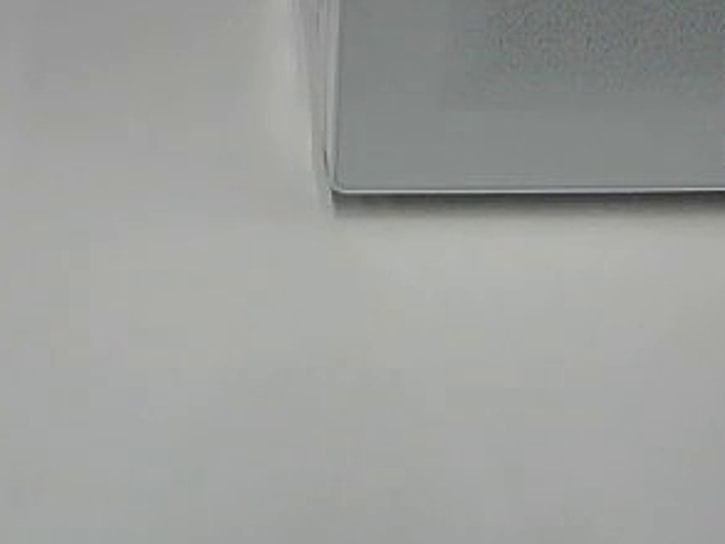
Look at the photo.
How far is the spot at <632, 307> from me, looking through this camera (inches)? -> 18.4 inches from the camera.
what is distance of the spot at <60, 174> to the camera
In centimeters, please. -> The spot at <60, 174> sits about 51.9 centimeters away.
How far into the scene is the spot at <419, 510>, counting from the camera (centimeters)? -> That's 40.3 centimeters.
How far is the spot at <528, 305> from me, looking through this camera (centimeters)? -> 46.6 centimeters, roughly.
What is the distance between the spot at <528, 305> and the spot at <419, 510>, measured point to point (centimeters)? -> About 10.2 centimeters apart.
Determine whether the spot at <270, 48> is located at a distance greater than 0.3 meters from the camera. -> Yes.
